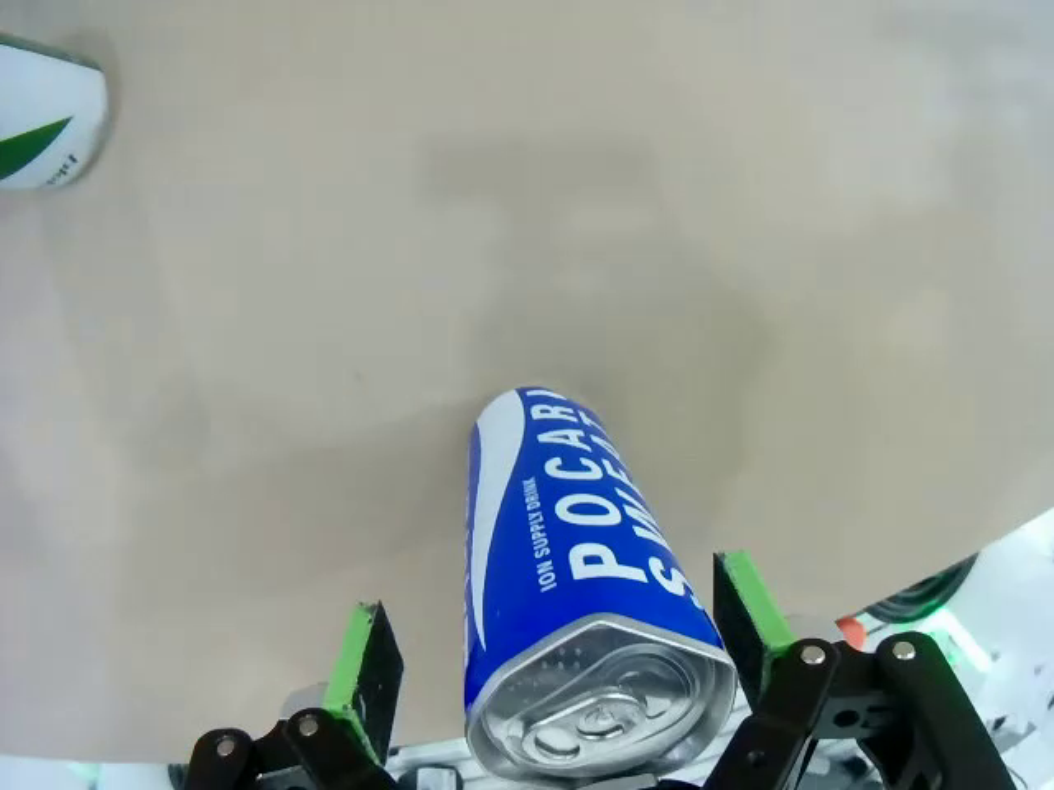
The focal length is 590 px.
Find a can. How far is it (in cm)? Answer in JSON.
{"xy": [601, 675], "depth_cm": 9.7}
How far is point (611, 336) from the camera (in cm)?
21.9
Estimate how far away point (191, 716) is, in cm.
26.0
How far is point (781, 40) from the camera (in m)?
0.185
